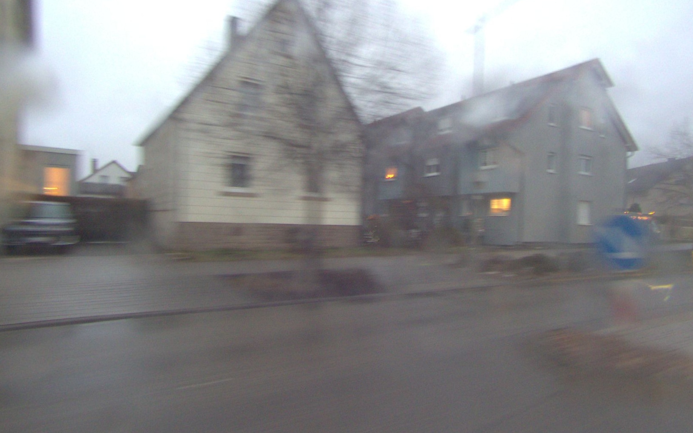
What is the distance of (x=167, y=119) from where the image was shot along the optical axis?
49.8ft

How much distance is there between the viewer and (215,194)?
15000 mm

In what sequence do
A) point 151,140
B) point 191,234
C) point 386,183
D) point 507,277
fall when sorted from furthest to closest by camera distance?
point 151,140 → point 191,234 → point 507,277 → point 386,183

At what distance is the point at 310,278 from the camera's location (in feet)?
32.0

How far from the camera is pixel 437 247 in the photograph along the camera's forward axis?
1929 centimetres

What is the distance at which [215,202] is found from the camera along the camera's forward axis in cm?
1501

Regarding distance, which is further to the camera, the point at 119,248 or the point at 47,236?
the point at 119,248

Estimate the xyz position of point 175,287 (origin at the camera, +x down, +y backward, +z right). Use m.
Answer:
(1.39, -8.40, -3.47)

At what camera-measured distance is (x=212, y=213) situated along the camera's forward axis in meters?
15.0

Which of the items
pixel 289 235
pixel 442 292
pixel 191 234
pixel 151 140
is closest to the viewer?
pixel 442 292

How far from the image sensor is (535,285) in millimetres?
10526

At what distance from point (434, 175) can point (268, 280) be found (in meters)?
20.9

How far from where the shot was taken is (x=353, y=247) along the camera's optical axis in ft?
57.1

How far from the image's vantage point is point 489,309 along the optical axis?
294 inches

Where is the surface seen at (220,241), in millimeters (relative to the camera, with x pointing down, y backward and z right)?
(891, -15123, -4608)

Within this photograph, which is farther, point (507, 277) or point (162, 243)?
point (162, 243)

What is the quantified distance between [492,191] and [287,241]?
14.4 meters

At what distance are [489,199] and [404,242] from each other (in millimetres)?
9973

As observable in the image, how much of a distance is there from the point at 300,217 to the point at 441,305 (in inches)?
395

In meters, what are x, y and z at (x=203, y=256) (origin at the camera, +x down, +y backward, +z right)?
(1.19, -12.88, -4.42)

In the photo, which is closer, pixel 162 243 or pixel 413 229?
pixel 162 243

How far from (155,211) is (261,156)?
5.29 m

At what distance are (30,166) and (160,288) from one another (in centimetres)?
1784
